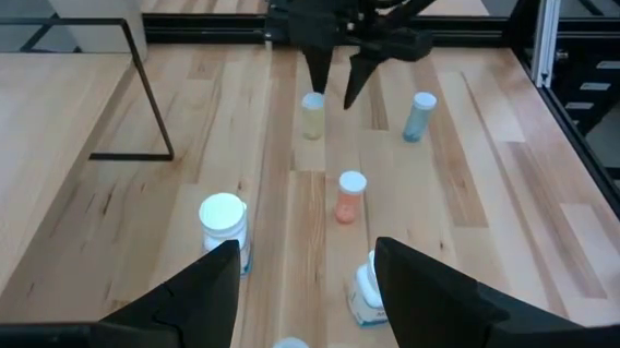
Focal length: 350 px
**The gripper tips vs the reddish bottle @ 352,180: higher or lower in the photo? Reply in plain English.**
In the photo, the gripper tips appear lower than the reddish bottle @ 352,180.

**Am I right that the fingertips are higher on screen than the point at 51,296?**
Yep.

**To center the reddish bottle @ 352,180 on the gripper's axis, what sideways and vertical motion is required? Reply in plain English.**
It's 6.6 centimetres right and 5.1 centimetres down.

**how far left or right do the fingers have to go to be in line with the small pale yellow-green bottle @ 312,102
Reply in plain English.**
Maybe 3.5 centimetres right.

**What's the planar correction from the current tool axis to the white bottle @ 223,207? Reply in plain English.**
You'd move 5.4 centimetres left and 6.0 centimetres down.

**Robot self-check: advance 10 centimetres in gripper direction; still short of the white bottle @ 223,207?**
yep

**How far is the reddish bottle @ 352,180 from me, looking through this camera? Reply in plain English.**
Maybe 34.8 centimetres.

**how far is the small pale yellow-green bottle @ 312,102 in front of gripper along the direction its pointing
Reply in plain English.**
Roughly 34.0 centimetres.

